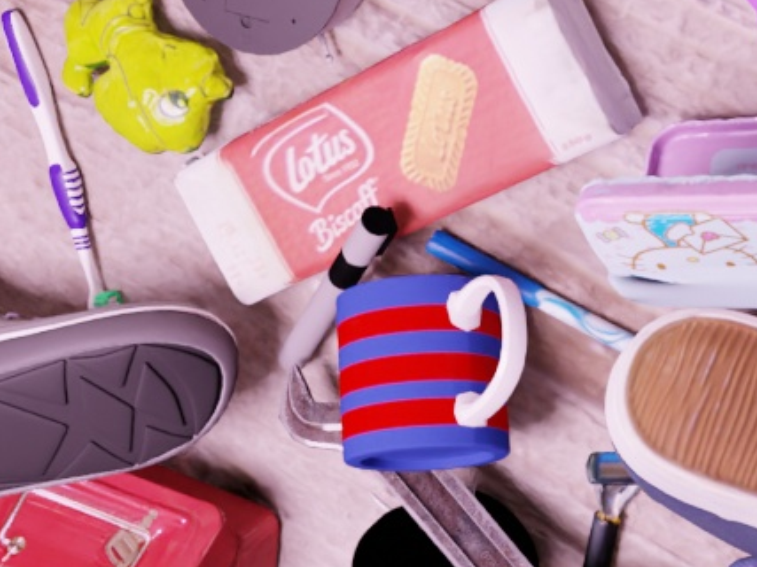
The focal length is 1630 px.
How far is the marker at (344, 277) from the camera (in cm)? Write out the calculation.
Edges: (388, 208), (282, 370)
Real size parallel to the image plane ≈ 9.1 cm
Size in pixels = √((388 - 282)² + (370 - 208)²) = 194 px
Depth = focal length × real size / size in pixels = 1630 × 9.1 / 194 = 76.5 cm
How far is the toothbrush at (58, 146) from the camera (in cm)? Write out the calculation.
Edges: (13, 8), (107, 306)
Real size parallel to the image plane ≈ 16.5 cm
Size in pixels = √((107 - 13)² + (306 - 8)²) = 312 px
Depth = focal length × real size / size in pixels = 1630 × 16.5 / 312 = 86.2 cm
